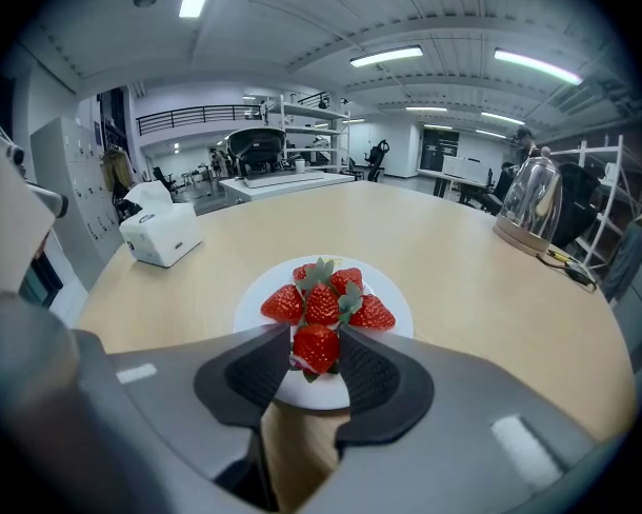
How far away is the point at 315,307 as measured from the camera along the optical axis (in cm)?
11.4

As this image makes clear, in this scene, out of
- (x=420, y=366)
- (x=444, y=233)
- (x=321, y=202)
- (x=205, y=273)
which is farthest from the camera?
(x=321, y=202)

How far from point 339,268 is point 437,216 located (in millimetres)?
335

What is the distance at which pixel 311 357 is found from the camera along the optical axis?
0.09 m

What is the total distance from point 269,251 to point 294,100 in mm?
3374

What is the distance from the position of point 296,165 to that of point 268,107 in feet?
8.92

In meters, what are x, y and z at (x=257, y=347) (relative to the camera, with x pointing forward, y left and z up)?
(0.069, 0.031, -0.044)

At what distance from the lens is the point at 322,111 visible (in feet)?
8.22

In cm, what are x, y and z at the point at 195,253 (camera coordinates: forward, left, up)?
(22.7, 21.2, 0.3)

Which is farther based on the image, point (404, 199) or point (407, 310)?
point (404, 199)

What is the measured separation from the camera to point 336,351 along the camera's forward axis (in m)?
0.10

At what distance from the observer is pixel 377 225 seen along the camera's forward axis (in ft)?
0.97

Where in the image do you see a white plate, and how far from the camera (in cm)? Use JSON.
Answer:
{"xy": [395, 292], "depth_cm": 15.1}

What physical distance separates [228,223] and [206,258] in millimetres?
138

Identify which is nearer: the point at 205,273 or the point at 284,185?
the point at 205,273

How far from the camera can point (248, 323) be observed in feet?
0.40

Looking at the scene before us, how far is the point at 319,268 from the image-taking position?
5.61 inches

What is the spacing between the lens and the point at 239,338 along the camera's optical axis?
0.07 metres
